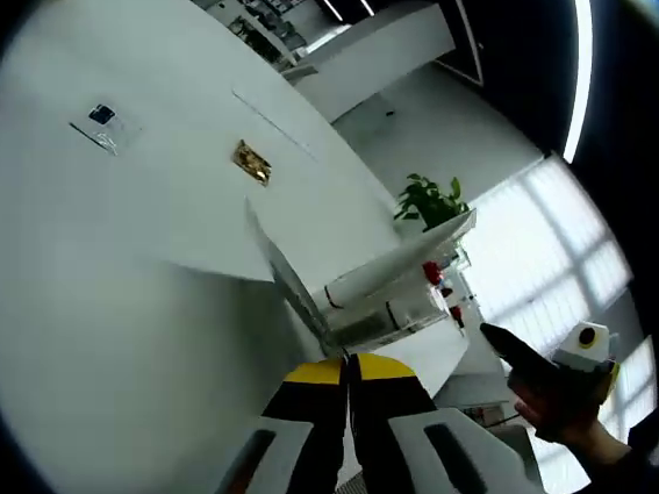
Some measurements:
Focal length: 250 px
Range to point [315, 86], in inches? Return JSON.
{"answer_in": 97.5}
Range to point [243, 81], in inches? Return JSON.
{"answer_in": 17.4}
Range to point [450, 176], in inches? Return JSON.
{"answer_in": 98.9}
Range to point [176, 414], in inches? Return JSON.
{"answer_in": 3.7}
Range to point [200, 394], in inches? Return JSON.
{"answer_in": 4.5}
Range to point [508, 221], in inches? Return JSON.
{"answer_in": 80.4}
